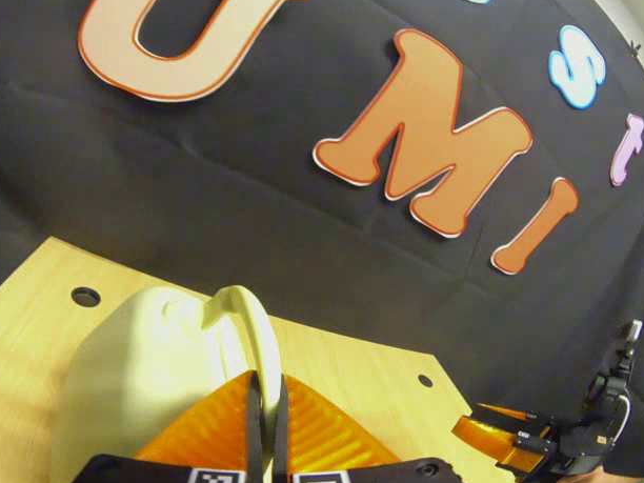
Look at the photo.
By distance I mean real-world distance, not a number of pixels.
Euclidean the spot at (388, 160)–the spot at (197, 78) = 312 millimetres
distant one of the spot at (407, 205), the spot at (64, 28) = the spot at (407, 205)
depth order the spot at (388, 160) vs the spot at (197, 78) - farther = the spot at (388, 160)
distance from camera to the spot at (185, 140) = 430 millimetres
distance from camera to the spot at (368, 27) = 377 millimetres
